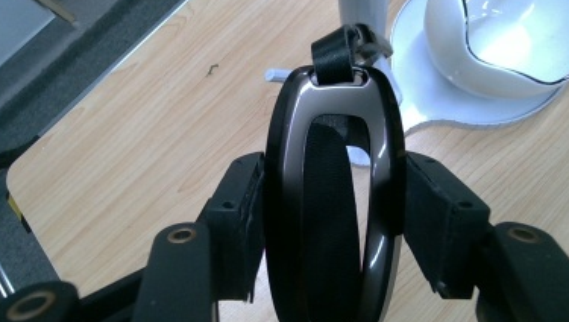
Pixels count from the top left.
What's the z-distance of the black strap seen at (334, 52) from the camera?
9.3 cm
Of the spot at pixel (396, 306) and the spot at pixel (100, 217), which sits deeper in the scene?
the spot at pixel (100, 217)
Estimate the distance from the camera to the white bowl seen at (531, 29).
28.8 cm
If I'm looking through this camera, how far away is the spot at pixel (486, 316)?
6.6 cm
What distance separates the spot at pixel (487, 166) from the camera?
29.6 cm
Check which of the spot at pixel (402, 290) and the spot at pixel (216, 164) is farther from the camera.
the spot at pixel (216, 164)
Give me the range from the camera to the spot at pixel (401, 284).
29.1 cm
